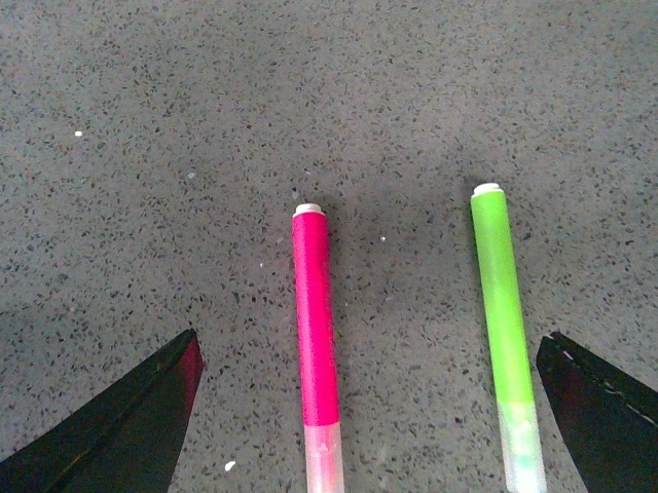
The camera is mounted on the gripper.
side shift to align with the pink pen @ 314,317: Left by 0.6 inches.
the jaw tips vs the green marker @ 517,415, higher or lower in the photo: Higher.
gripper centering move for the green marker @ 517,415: Right by 2.7 inches; down by 2.8 inches.
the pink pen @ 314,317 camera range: 6.9 inches.
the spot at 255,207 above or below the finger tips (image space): Above.
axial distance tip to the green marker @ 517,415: 1.3 inches.
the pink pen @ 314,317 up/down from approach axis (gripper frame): Down by 1.7 inches.
